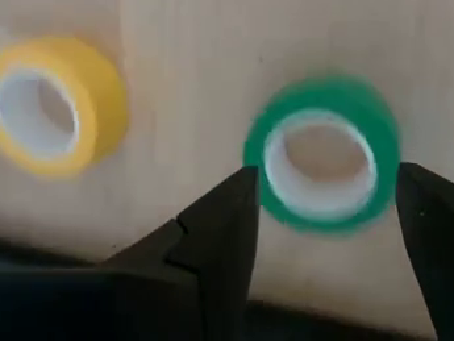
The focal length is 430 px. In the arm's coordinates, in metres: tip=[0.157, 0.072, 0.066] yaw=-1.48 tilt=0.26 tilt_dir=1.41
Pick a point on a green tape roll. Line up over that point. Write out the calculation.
Green tape roll: at (323, 153)
Going straight down, the gripper lands at: (350, 119)
Gap right in the image ≈ -0.013 m
Gap up in the image ≈ -0.024 m
Image right, in the arm's axes = (cos(yaw), sin(yaw)) = (cos(-1.48), sin(-1.48)) = (0.091, -0.996)
Image up, in the arm's axes = (-sin(yaw), cos(yaw)) = (0.996, 0.091)
Move = gap right · image right + gap up · image up = -0.013 · (0.091, -0.996) + (-0.024) · (0.996, 0.091) = (-0.025, 0.011) m
New position = tip + move = (0.157, 0.072) + (-0.025, 0.011) = (0.132, 0.083) m
Length of the move = √((-0.025)² + 0.011²) = 0.027 m
Lined up before the move (within 0.02 m)? 0.027 ≥ 0.02, so no
